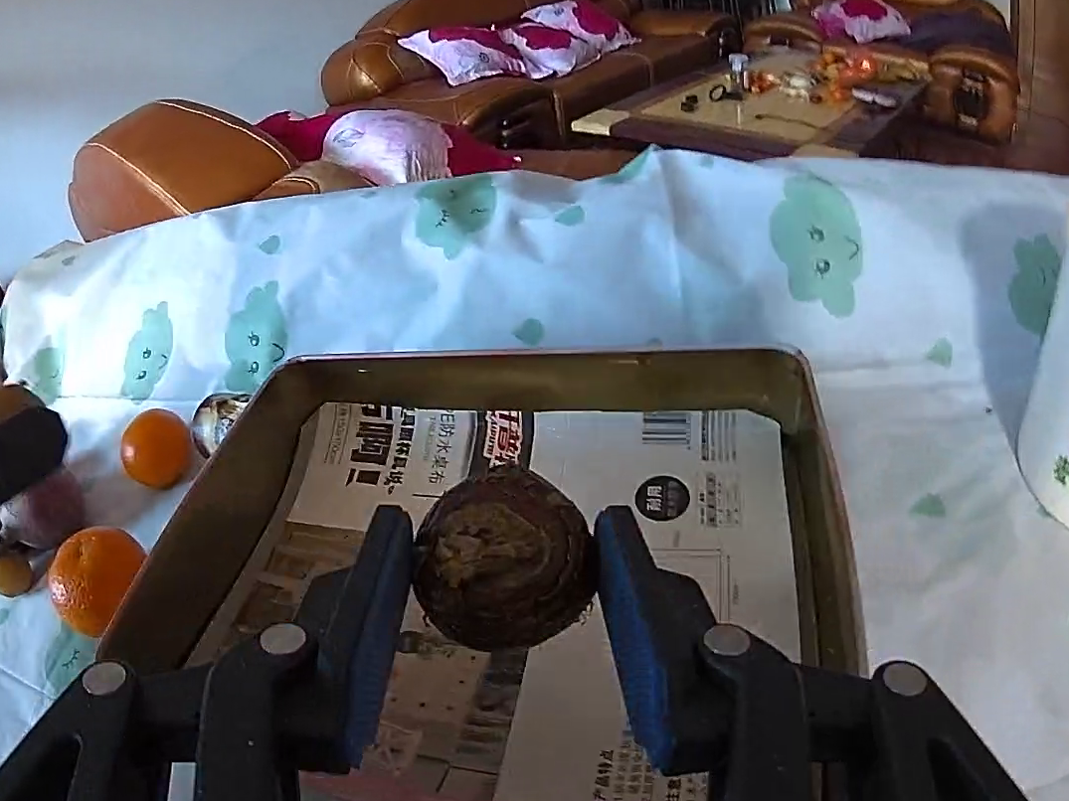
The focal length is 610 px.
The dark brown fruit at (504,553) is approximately 1.3 inches in width.
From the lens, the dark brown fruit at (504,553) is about 4.1 inches away.
